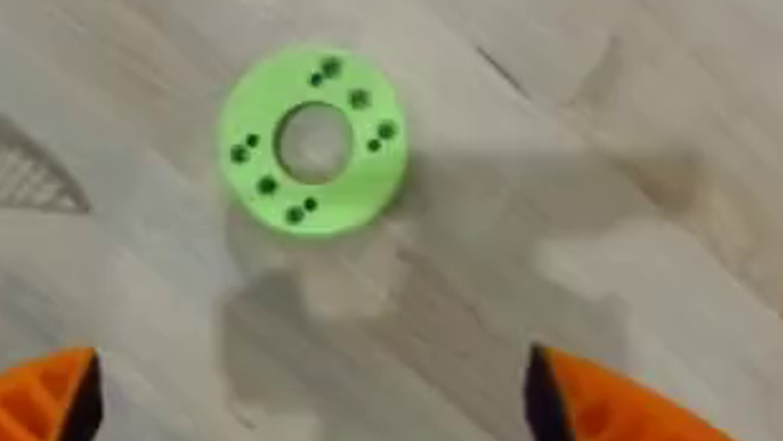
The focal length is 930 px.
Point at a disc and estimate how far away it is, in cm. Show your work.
Location: (312, 138)
Opposite edges: (312, 46), (312, 234)
Size in the image = 234 − 46 = 188 px
Actual size ≈ 8.6 cm
Distance = focal length × actual size / size in the image = 930 × 8.6 / 188 = 42.5 cm
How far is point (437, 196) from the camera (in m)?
0.450
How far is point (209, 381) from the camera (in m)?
0.468
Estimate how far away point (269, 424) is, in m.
0.470
